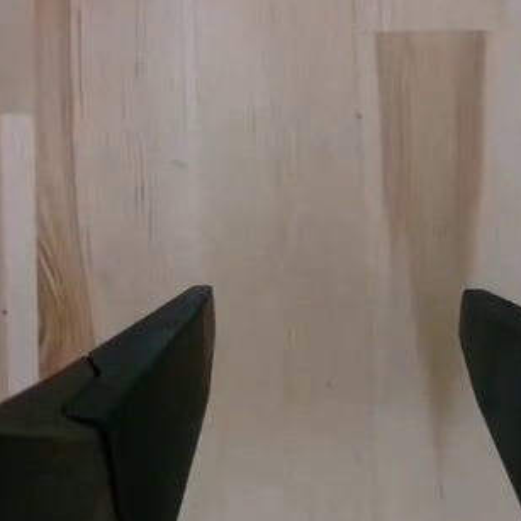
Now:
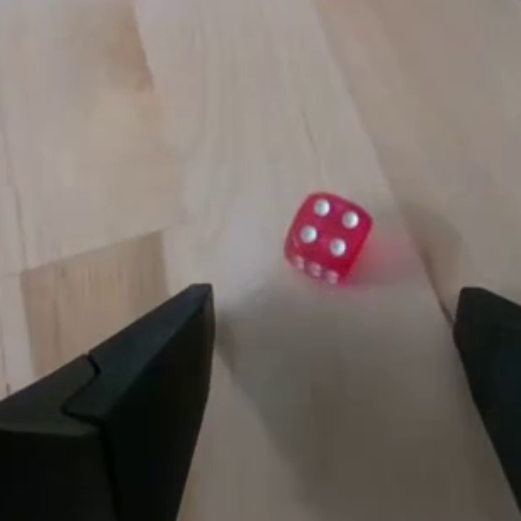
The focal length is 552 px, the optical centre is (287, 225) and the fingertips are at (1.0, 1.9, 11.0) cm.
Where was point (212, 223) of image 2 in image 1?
out of view
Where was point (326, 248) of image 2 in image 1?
out of view
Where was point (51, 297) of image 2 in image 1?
[398, 62]
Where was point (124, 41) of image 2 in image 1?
out of view
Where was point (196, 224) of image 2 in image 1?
[514, 34]
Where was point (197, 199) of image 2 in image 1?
[519, 13]
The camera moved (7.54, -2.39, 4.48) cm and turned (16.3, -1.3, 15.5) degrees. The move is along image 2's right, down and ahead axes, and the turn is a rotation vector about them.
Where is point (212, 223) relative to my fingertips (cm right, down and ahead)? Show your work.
Match in image 1: out of view, so can't triangulate
Depth ~ 11.7 cm
Right of the camera = (x - centre x) * depth / focal length = (212 - 287) * 11.7 / 552 = -1.6 cm
Down from the camera = (y - centre y) * depth / focal length = (223 - 225) * 11.7 / 552 = 0.0 cm
From the fingertips = (right, down, depth) - fingertips = (-1.6, 0.0, 11.7) - (1.0, 1.9, 11.0) = (-2.6, -1.9, 0.7) cm
Would the fingertips close on that exact spot? maybe
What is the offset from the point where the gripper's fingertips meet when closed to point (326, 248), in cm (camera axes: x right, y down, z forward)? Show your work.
Match in image 1: out of view, so can't triangulate
Depth ~ 10.1 cm
Right of the camera = (x - centre x) * depth / focal length = (326 - 287) * 10.1 / 552 = 0.7 cm
Down from the camera = (y - centre y) * depth / focal length = (248 - 225) * 10.1 / 552 = 0.4 cm
From the fingertips = (right, down, depth) - fingertips = (0.7, 0.4, 10.1) - (1.0, 1.9, 11.0) = (-0.3, -1.5, -0.9) cm
Would the fingertips close on that exact spot? maybe
